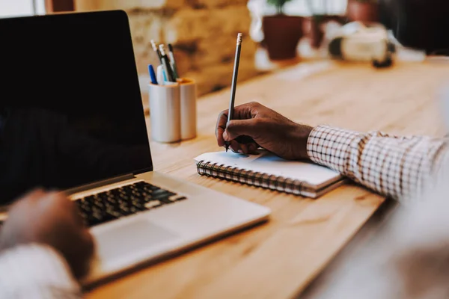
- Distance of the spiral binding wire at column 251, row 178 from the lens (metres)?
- approximately 1.116 m
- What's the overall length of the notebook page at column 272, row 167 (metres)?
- approximately 0.207 m
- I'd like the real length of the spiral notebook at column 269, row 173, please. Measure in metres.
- approximately 0.210 m
